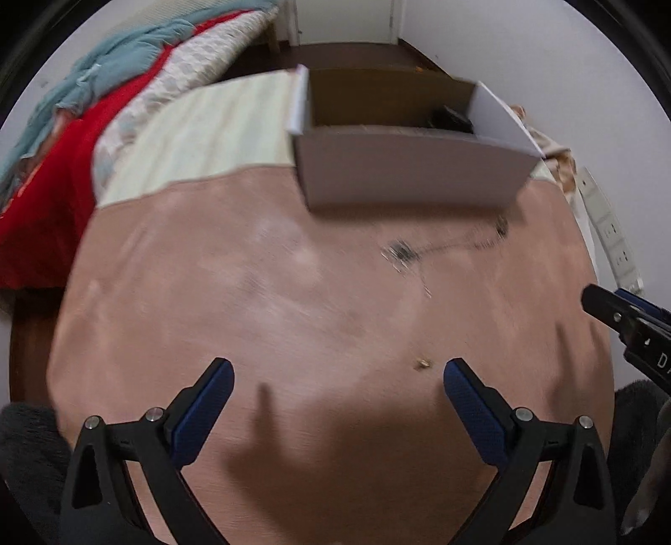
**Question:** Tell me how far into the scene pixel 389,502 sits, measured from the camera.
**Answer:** 4.4 inches

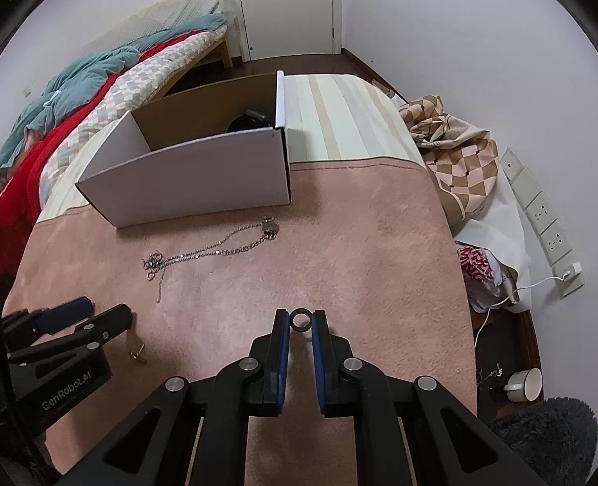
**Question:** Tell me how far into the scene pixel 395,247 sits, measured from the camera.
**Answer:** 6.5 inches

